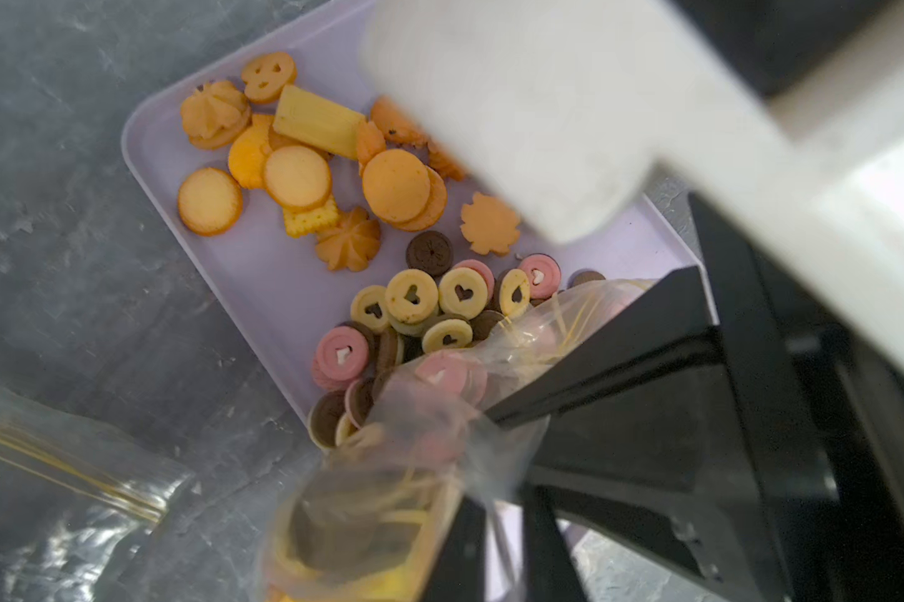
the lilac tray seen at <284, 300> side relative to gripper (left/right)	left
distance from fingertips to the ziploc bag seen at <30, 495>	29.8 cm
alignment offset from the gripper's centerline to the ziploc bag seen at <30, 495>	25.8 cm left; 11.7 cm down
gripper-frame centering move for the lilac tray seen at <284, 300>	14.0 cm left; 4.8 cm down
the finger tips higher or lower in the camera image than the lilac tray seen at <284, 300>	lower
